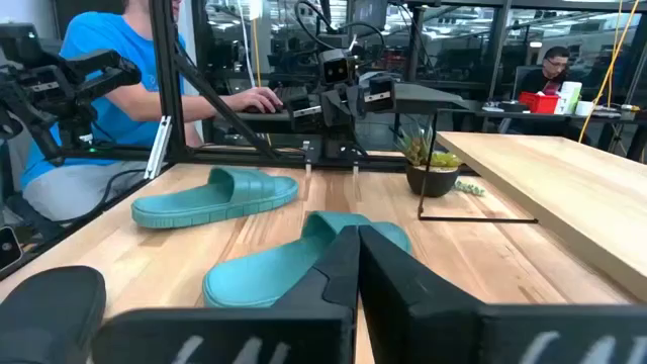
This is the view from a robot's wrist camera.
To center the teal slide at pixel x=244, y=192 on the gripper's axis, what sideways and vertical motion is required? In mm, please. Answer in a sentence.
Aligning the claw with the teal slide at pixel x=244, y=192 in the gripper's frame takes 146 mm left and 137 mm down.
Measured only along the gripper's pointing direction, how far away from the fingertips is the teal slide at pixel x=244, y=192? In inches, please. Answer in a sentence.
Depth-wise, along the approach, the teal slide at pixel x=244, y=192 lies in front of the fingers by 14.7 in.
